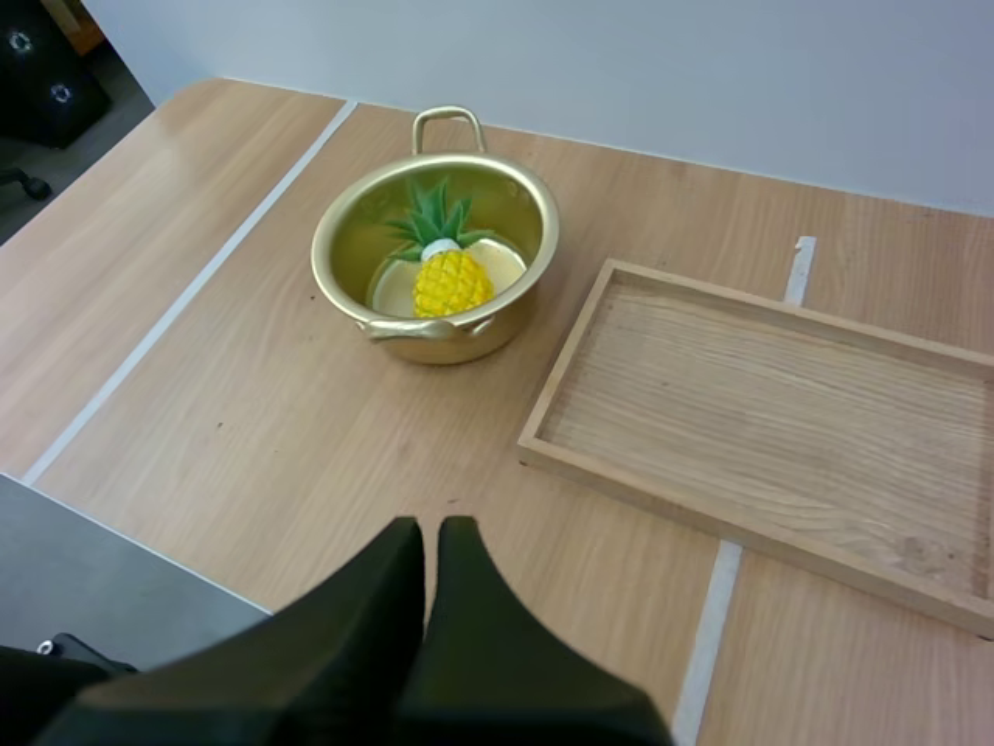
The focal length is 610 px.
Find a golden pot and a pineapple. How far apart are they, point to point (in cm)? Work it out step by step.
Golden pot: pixel (513, 202), depth ≈ 43.4 cm
Pineapple: pixel (454, 283), depth ≈ 39.7 cm
Offset in the image plane ≈ 7.5 cm
Depth offset = 43.4 - 39.7 = 3.7 cm
Distance = √(offset in the image plane² + depth offset²) = √(7.5² + 3.7²) = 8.4 cm
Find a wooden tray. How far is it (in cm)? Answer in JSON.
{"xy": [813, 439], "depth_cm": 36.0}
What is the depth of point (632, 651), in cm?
31.6
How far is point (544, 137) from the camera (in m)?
0.56
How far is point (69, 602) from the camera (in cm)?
116.0
